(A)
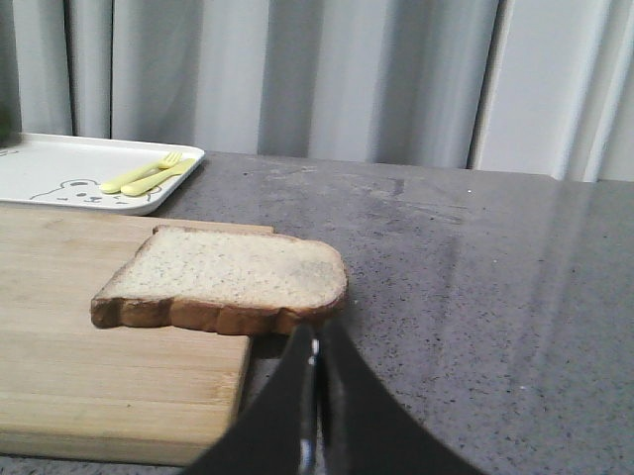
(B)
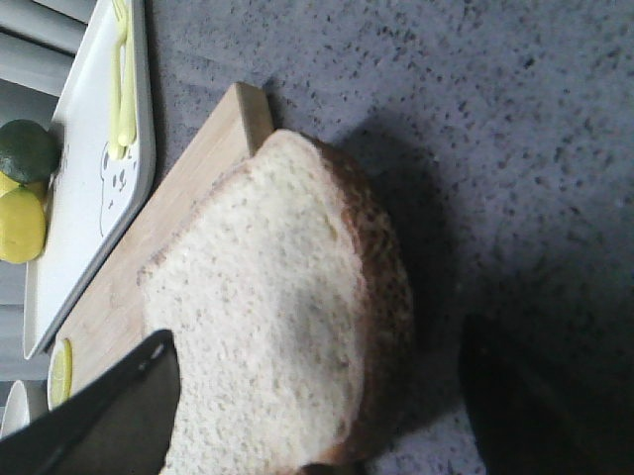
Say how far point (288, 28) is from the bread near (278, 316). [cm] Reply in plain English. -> distance from point (288, 28) to the bread near (278, 316) is roughly 14.3 centimetres
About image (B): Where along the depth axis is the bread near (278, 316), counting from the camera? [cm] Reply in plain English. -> Looking through the camera, the bread near (278, 316) is about 14.3 centimetres away.
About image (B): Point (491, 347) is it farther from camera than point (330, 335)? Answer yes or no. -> No
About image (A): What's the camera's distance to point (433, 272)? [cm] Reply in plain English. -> The distance from the camera to point (433, 272) is 39.8 centimetres.
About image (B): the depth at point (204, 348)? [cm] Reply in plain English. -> Seen from the camera, point (204, 348) lies at a depth of 17.4 centimetres.
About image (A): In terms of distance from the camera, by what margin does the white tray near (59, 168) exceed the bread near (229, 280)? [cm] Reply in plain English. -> The white tray near (59, 168) is farther from the camera than the bread near (229, 280) by 28.9 centimetres.
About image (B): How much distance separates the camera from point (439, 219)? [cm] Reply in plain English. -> The range from the camera to point (439, 219) is 14.3 centimetres.
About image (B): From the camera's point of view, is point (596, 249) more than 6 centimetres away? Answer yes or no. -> Yes
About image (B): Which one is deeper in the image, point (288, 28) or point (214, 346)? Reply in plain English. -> Looking at point (214, 346) and point (288, 28), the one further back is point (288, 28).
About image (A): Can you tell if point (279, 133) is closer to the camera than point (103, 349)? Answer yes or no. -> No
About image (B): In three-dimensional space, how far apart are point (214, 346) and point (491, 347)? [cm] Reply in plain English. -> The vector from point (214, 346) to point (491, 347) has a length of 10.1 centimetres.
